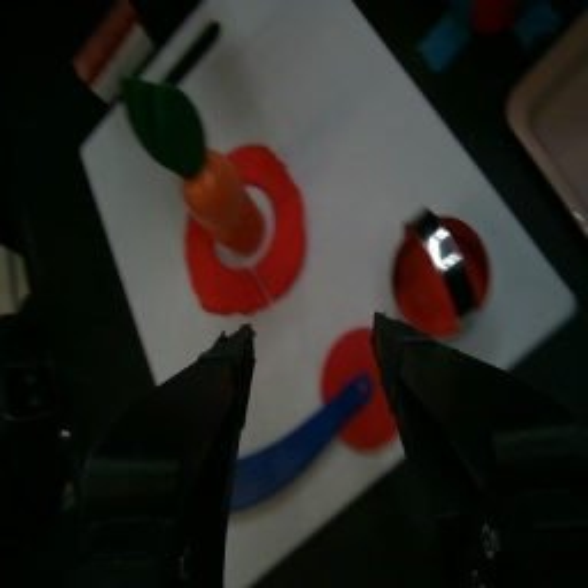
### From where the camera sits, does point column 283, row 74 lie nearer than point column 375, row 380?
nope

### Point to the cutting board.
column 437, row 164

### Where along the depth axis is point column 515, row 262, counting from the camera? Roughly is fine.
23 cm or so.

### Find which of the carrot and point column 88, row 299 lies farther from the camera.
Point column 88, row 299 is deeper.

